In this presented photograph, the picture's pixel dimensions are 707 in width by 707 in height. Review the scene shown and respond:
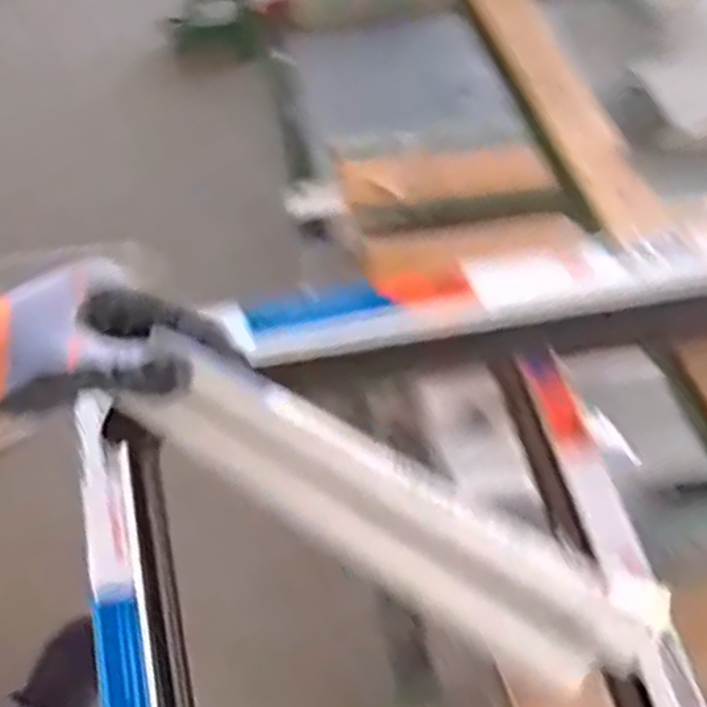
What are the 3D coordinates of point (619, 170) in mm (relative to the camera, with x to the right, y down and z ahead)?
(255, -185, 926)

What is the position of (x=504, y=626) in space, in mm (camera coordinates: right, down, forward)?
(57, 106, 415)

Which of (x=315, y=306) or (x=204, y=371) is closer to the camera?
(x=204, y=371)

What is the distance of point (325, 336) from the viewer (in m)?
0.62

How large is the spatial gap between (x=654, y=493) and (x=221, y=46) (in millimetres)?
1572

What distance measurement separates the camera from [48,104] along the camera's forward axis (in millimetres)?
2191

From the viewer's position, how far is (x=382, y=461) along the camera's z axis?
0.44 m

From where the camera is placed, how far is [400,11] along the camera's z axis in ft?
3.95

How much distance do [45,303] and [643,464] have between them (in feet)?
2.18

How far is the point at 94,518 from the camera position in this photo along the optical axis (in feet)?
1.76

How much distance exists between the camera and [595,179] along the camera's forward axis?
93.3 centimetres

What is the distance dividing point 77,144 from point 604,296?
74.74 inches

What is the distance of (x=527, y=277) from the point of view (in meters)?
0.65

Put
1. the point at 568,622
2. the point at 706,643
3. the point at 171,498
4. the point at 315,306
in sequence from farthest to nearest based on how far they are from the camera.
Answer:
1. the point at 171,498
2. the point at 706,643
3. the point at 315,306
4. the point at 568,622

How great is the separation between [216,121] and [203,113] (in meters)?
0.04

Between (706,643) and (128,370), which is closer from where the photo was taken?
(128,370)

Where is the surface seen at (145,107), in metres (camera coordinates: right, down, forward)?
(-0.541, -0.642, 2.223)

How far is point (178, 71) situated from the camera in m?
2.17

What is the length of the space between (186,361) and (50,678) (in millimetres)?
1049

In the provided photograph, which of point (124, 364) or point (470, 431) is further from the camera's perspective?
point (470, 431)

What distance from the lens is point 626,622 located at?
404 millimetres

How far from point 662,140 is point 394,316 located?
0.66m

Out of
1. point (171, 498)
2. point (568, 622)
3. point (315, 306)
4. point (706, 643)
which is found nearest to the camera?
point (568, 622)
